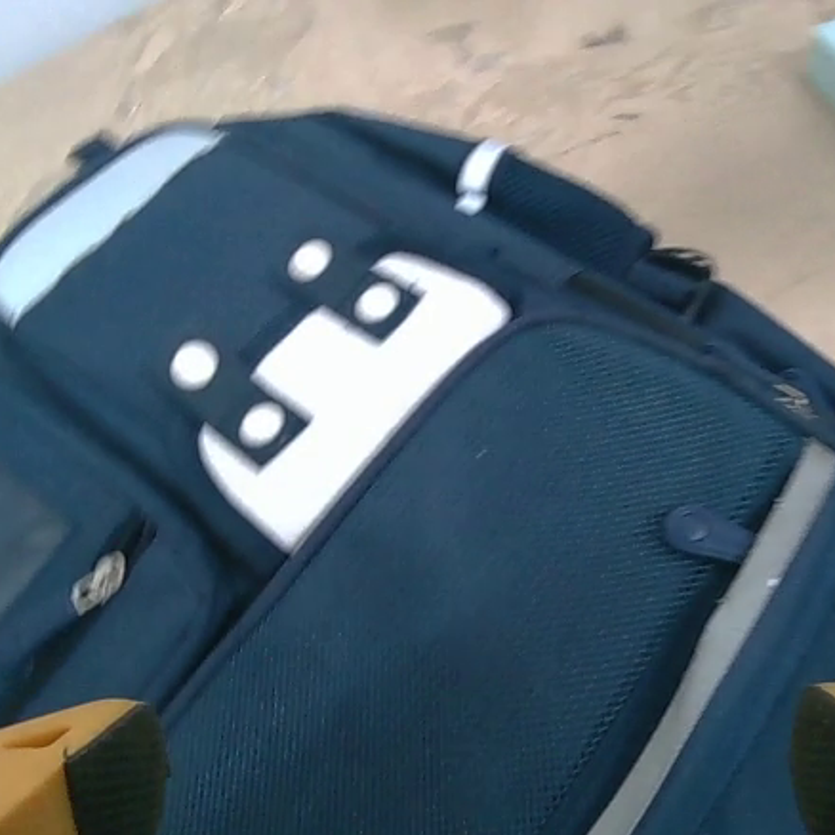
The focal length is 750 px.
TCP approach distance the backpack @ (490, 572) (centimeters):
10.5
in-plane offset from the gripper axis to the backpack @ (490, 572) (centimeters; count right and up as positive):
[0.4, -4.9]
